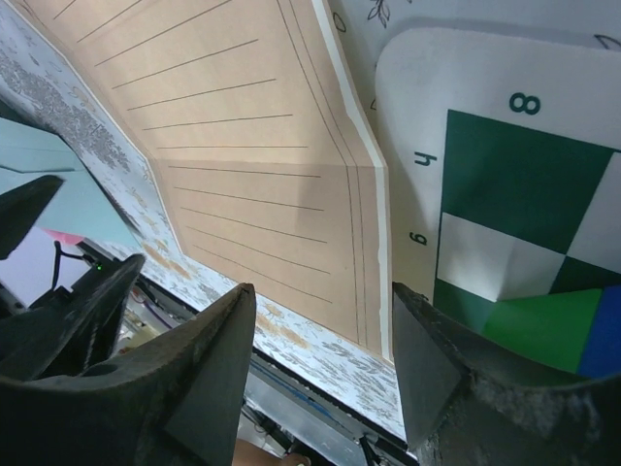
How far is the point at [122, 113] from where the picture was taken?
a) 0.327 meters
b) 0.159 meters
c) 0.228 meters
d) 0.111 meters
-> c
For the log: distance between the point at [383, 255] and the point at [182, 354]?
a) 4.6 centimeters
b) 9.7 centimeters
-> b
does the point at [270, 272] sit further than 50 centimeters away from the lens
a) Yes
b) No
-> b
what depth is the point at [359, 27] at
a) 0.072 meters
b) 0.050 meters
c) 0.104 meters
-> c
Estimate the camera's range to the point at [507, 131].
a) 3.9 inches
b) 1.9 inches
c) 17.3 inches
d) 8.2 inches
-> a
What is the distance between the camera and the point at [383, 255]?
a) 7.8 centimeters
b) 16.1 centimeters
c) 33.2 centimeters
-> b
